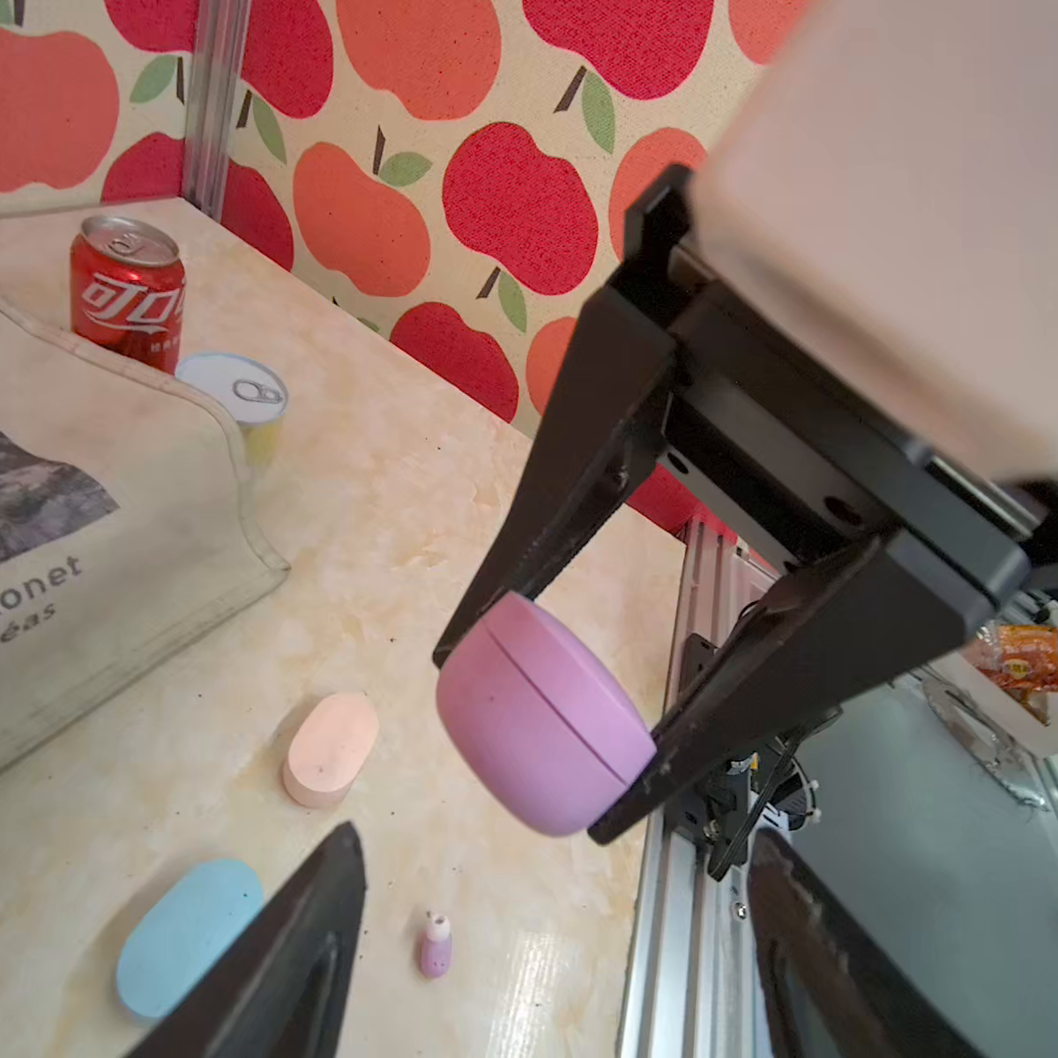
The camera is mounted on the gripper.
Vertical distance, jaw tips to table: 26.7 centimeters
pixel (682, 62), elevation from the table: 36.8 centimeters
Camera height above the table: 35.5 centimeters
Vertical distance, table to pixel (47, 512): 7.5 centimeters
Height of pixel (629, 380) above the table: 31.3 centimeters
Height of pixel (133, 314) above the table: 8.3 centimeters
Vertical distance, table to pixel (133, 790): 0.0 centimeters
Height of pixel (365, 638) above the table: 0.0 centimeters
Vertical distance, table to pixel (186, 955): 2.5 centimeters
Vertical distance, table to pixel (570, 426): 30.0 centimeters
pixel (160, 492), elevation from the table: 6.9 centimeters
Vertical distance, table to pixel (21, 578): 7.1 centimeters
